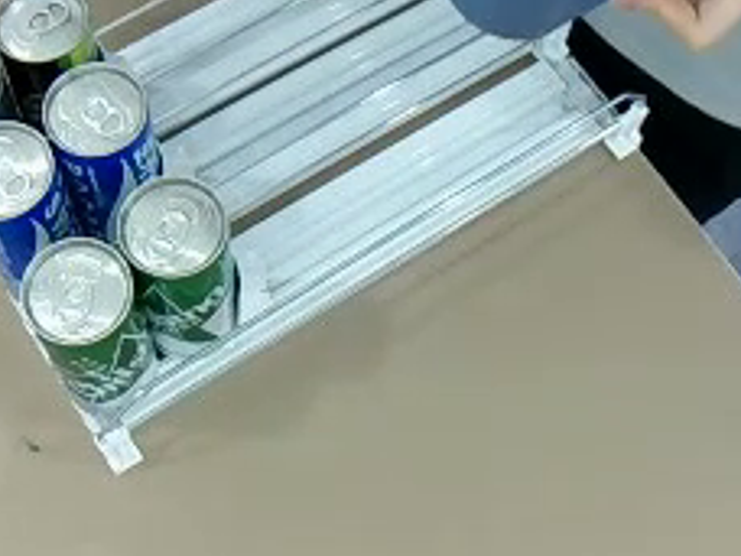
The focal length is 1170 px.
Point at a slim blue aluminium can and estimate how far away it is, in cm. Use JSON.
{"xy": [95, 118], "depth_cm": 54.8}
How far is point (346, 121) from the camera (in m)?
0.712
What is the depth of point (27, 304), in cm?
51.5
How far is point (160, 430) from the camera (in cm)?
64.1
